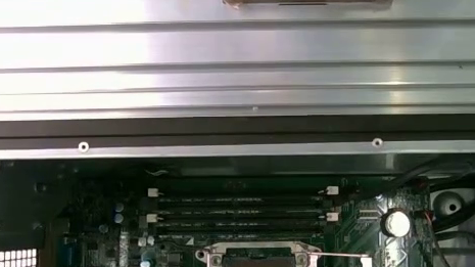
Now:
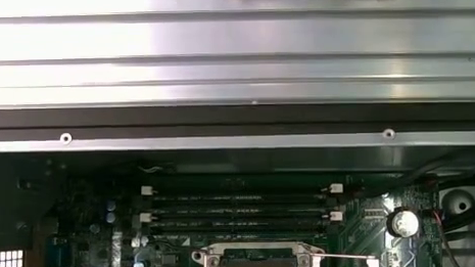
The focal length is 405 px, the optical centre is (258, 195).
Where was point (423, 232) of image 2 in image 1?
[415, 232]
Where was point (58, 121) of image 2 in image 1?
[76, 131]
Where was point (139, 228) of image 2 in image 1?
[145, 228]
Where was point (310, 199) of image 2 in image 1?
[307, 201]
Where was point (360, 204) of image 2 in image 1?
[354, 205]
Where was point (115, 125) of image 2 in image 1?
[128, 134]
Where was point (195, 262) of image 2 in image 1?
[199, 260]
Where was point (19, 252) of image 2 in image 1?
[34, 250]
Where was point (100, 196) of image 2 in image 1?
[109, 198]
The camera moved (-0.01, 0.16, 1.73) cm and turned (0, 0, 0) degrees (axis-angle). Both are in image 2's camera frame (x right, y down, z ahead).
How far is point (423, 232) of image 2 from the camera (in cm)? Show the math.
In image 1: (415, 232)
Lens distortion: small
Without the rotation = (415, 232) rotated by (0, 0, 0) degrees = (415, 232)
Shift in x = 415 − 423 = -8 px, too small to triangulate
Depth by eye ≈ 31.5 cm
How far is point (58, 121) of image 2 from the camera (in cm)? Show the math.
In image 1: (76, 131)
Lens distortion: small
Without the rotation = (76, 131) rotated by (0, 0, 0) degrees = (76, 131)
Shift in x = 76 − 58 = 18 px
Pixels from centre = 76 − 258 = -182 px
Depth = (focal length × move right − pixels from centre × move ahead) ÷ shift = (405 × (-0.01) − (-182) × 1.73) ÷ 18 = (-4.05 − (-314.86)) ÷ 18 = 310.81 ÷ 18 = 17.3 cm
